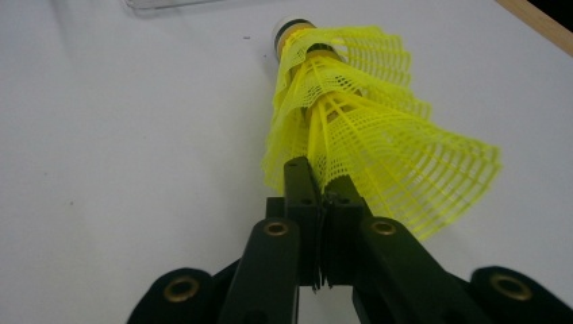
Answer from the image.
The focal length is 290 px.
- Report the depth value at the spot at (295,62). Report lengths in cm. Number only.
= 12.1
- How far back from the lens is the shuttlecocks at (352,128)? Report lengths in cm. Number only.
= 9.4
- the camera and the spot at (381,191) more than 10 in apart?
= no
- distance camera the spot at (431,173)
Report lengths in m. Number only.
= 0.114
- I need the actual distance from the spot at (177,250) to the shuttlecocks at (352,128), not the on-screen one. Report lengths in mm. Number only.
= 81
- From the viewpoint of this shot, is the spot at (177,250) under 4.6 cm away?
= no
